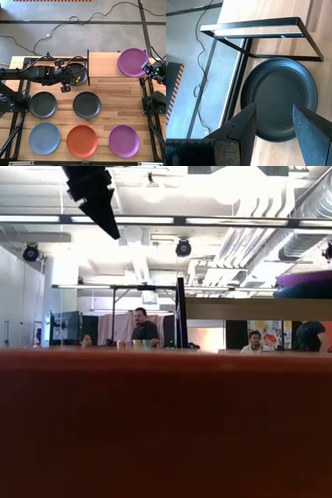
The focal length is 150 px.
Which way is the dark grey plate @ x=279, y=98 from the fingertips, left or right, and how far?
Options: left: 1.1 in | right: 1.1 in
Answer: right: 1.1 in
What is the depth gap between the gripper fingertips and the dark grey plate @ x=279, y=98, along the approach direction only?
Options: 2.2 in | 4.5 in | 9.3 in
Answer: 9.3 in
